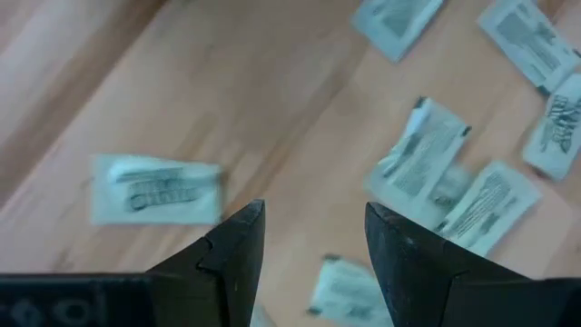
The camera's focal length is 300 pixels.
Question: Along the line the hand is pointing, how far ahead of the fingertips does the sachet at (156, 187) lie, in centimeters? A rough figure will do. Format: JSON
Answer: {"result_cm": 4}

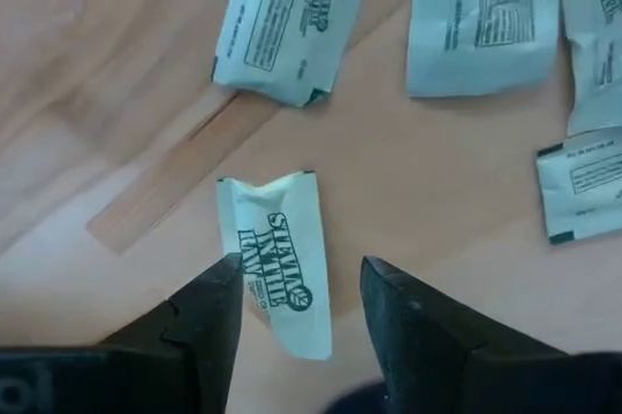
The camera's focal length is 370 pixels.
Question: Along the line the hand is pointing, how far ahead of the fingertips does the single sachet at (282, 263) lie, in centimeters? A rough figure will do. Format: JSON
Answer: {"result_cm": 1}

